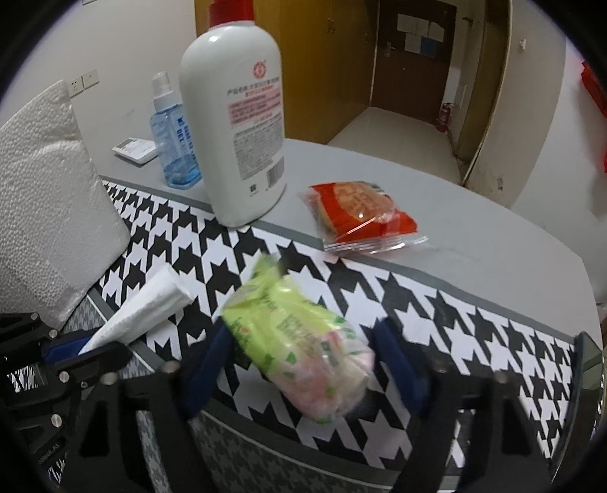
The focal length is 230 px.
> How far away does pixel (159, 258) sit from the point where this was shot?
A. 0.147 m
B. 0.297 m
A
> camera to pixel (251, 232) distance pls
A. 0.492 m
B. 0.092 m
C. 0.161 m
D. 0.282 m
C
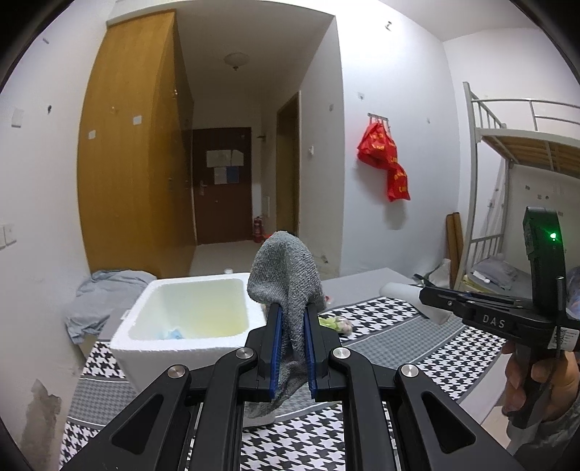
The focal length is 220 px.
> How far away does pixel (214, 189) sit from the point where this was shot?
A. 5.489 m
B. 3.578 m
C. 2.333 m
B
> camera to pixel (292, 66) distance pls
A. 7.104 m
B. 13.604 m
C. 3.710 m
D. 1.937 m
D
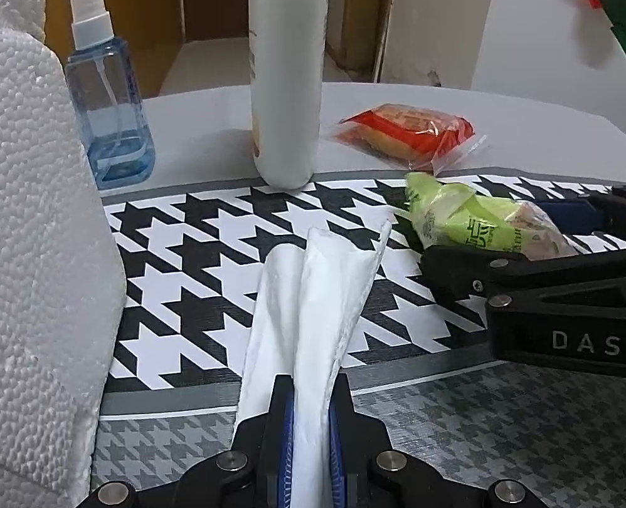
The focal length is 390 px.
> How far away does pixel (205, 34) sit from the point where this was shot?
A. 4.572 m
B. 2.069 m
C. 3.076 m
C
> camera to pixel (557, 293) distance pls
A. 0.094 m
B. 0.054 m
A
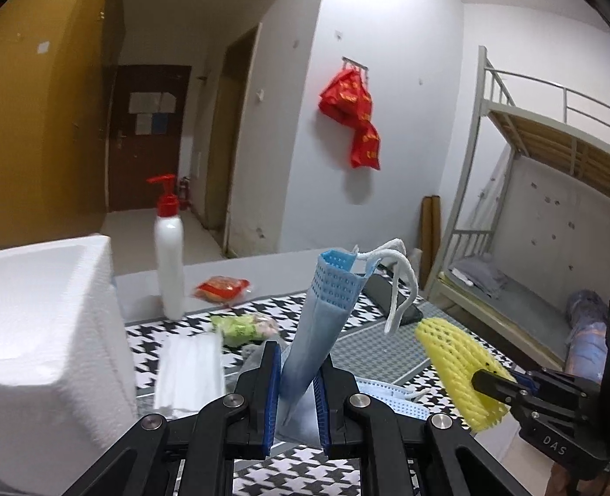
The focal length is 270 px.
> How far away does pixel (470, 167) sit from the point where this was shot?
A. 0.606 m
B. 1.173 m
B
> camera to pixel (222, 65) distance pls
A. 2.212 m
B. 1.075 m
A
